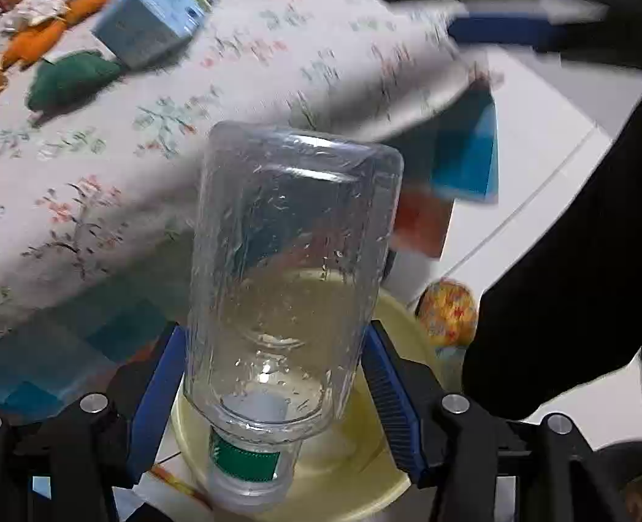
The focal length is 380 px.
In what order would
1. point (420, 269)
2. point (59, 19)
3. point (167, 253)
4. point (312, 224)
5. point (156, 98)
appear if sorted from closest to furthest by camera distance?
point (312, 224), point (156, 98), point (167, 253), point (59, 19), point (420, 269)

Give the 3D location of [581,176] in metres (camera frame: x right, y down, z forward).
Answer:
(0.667, -0.193, 0.772)

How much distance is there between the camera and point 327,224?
104 mm

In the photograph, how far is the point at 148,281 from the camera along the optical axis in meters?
0.215

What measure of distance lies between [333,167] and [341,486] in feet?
1.115

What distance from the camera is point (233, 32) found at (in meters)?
0.212

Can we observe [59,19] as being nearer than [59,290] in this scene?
No

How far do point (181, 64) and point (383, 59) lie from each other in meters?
0.123

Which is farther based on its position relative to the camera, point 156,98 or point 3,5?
point 3,5

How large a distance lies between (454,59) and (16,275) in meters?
0.307

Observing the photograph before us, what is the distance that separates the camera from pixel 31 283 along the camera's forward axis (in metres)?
0.140

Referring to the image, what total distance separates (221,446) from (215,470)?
1.1 cm

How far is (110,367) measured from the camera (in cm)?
25.0

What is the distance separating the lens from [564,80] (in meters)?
0.894

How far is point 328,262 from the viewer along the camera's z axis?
107 millimetres

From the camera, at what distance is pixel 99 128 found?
164 millimetres

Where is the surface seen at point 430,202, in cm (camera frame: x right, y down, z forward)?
(11.4, -5.8, 37.9)

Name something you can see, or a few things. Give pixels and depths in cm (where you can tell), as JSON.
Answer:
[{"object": "yellow bin", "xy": [335, 498], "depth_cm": 28.5}, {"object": "clear plastic bottle", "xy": [292, 265]}]
